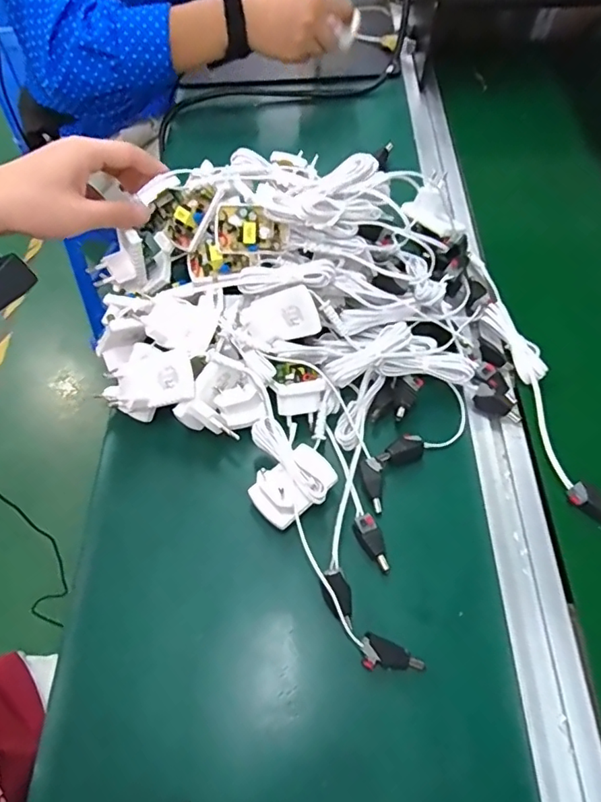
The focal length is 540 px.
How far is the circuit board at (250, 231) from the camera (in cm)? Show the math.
Opposite edges: (215, 230), (286, 230)
Physical size ≈ 5.7 cm
Size in pixels = 286 − 215 = 71 px
Depth = focal length × physical size ÷ size in pixels = 540 × 5.7 ÷ 71 = 43.4 cm
